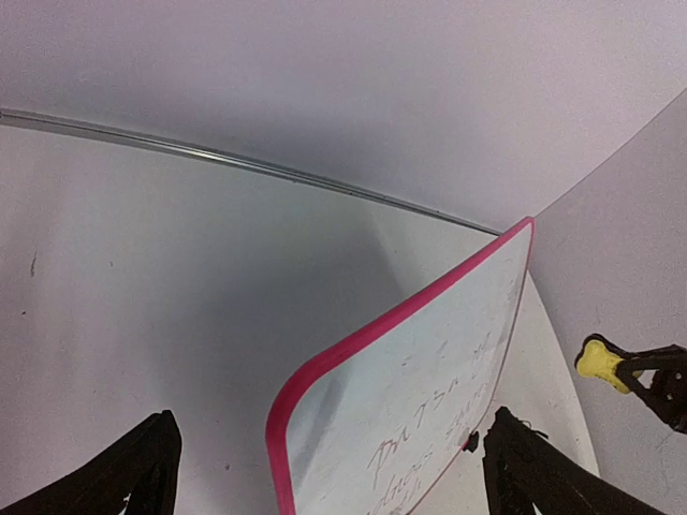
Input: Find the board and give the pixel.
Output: (429, 397)
